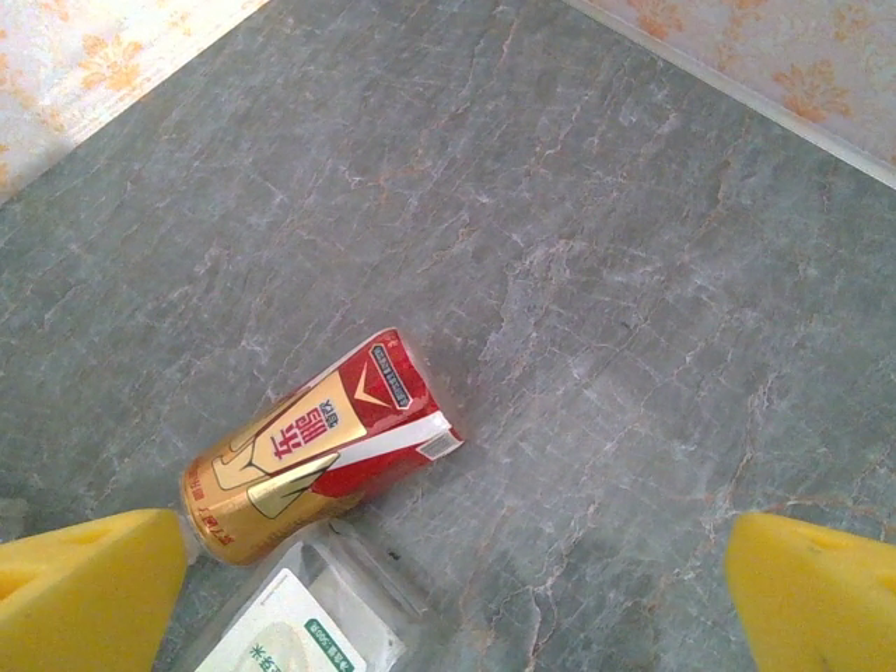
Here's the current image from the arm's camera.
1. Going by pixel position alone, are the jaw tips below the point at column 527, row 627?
no
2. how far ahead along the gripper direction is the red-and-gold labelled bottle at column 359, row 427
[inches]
about 5.8 in
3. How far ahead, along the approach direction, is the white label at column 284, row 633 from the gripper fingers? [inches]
about 3.7 in
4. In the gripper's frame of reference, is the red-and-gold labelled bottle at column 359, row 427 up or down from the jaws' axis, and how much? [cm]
8.5 cm down
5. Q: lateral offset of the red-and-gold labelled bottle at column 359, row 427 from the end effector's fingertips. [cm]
4.6 cm left
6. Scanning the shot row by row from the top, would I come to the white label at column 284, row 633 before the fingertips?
no
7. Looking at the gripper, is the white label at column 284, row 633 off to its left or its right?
left
